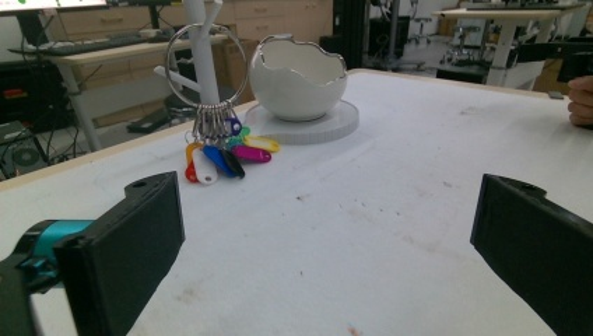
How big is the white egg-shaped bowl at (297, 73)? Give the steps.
Physical span: about 12.4 cm
Edge pixels: (251, 66), (341, 95)
Apparent span = sqrt((341 - 251)^2 + (95 - 66)^2) = 95 px
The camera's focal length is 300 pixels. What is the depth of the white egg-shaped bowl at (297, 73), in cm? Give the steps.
Depth = focal length * physical span / apparent span = 300 * 12.4 / 95 = 39.2 cm
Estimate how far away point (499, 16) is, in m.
1.59
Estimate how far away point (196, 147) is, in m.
0.36
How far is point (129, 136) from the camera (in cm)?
206.6
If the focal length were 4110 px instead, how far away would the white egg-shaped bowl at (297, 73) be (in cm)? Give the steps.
Depth = focal length * physical span / apparent span = 4110 * 12.4 / 95 = 536.5 cm
